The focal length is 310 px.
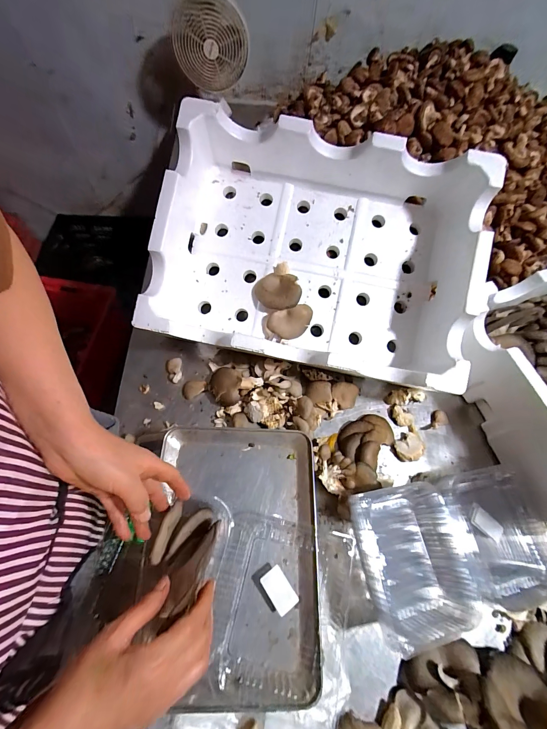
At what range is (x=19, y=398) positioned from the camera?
0.925 ft

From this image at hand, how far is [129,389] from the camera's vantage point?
0.63 meters

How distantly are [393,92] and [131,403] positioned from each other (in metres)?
1.04

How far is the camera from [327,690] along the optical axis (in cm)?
43.5

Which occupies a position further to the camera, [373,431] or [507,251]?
[507,251]

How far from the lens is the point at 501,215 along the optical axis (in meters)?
0.74

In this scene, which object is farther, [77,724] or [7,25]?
[7,25]

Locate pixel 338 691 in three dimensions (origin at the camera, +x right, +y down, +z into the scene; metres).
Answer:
(0.090, 0.454, 0.439)

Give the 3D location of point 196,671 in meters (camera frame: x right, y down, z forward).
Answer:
(-0.075, 0.299, 0.305)

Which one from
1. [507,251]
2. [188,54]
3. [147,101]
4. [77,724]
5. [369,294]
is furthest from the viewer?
[147,101]

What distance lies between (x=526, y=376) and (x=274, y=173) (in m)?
0.62

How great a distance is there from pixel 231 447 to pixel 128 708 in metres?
0.29

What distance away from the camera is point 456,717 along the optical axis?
411mm

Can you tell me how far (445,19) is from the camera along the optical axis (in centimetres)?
89.6

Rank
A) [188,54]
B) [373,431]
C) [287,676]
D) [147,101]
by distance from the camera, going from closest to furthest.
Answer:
[287,676] < [373,431] < [188,54] < [147,101]

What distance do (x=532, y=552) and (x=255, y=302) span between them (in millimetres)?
648

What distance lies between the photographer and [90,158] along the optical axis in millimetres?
1216

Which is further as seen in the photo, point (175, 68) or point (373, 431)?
point (175, 68)

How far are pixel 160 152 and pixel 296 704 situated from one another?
4.971 feet

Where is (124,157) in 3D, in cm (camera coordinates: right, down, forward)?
(-59.8, -83.2, 120.0)

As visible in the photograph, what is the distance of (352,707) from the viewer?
0.44 m

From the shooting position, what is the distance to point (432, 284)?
64.5 cm
